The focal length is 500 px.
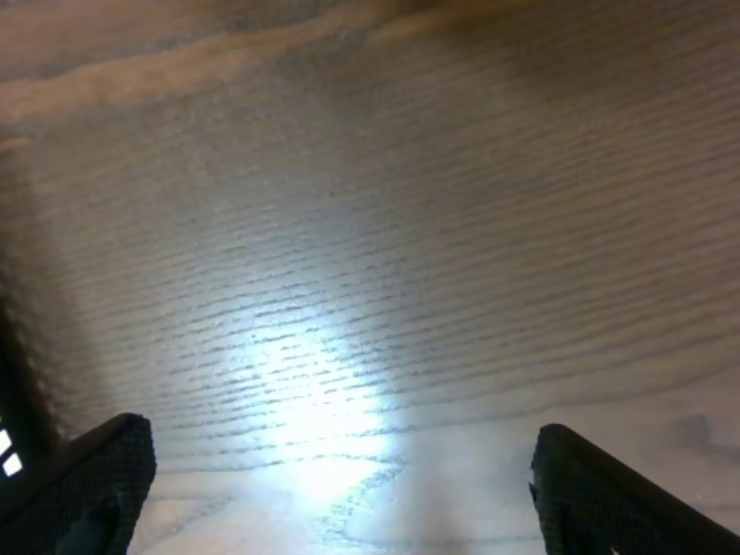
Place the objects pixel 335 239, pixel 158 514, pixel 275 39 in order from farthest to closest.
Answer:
1. pixel 158 514
2. pixel 335 239
3. pixel 275 39

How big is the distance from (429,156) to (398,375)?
0.305ft

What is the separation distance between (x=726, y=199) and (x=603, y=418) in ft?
0.33

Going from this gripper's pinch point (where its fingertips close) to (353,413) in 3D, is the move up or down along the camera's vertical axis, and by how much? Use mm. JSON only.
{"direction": "down", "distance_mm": 27}

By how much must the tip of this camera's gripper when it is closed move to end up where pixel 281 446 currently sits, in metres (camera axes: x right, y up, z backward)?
(-0.035, -0.044, -0.136)

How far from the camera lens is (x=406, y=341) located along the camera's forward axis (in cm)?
21.4

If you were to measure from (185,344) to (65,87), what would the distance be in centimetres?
11.2

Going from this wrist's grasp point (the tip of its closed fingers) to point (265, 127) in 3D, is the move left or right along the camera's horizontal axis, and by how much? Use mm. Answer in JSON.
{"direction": "left", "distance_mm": 33}

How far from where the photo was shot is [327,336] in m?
0.21

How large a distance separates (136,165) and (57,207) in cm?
3.9

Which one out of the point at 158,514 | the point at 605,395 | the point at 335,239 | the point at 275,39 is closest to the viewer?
the point at 275,39

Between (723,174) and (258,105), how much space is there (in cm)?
17.5

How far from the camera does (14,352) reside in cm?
21.5

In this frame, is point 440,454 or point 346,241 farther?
point 440,454

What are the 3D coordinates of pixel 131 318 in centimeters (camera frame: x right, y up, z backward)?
(-10.3, -1.8, -21.1)

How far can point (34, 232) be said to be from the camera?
19.9 cm

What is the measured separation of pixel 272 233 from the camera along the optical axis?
199 millimetres

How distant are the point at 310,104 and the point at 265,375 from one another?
0.379 ft

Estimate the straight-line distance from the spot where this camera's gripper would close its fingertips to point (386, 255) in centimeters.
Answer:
11.6

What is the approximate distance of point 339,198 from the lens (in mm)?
195

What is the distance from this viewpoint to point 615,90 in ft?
0.60

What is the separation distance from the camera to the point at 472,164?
0.19 meters

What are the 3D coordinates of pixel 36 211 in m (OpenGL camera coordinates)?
(-0.137, 0.027, -0.196)

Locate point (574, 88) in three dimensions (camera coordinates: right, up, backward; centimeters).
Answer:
(7.3, 6.8, -18.3)

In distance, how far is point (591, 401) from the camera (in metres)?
0.22

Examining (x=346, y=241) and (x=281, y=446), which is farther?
(x=281, y=446)
